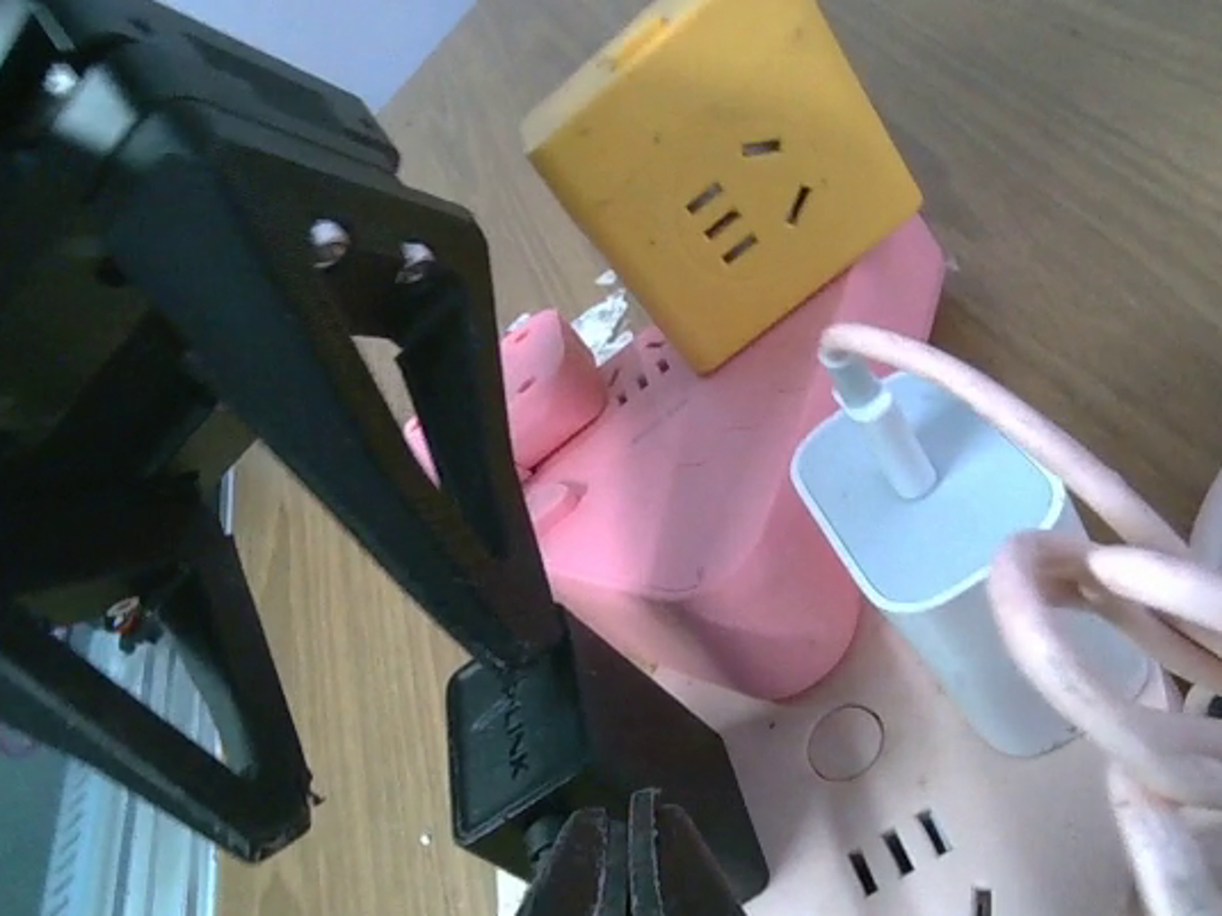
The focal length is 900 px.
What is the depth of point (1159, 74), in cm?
21.8
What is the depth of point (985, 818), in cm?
12.9
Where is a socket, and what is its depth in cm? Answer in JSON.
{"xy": [727, 195], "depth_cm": 16.6}
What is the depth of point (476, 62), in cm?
55.3
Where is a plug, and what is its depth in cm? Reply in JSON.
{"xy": [914, 542], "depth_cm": 12.0}
